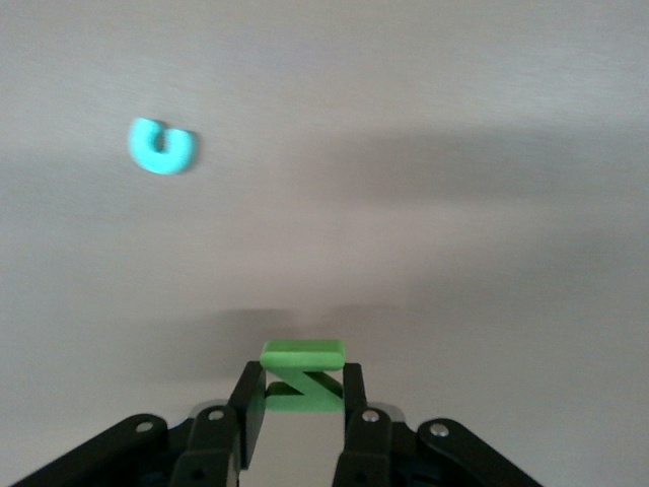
> Please tell me the depth of the turquoise C-shaped letter as seen from the camera. In cm, please. Use a full sentence.
From where the picture was taken, the turquoise C-shaped letter is about 17.0 cm away.
> Please, the length of the turquoise C-shaped letter? In cm, please. Use a full sentence.
The actual length of the turquoise C-shaped letter is close to 2.8 cm.
> Before I do anything, I need to know how wide the turquoise C-shaped letter is. In cm, please. Use a full sentence.
The estimated width of the turquoise C-shaped letter is 2.0 cm.
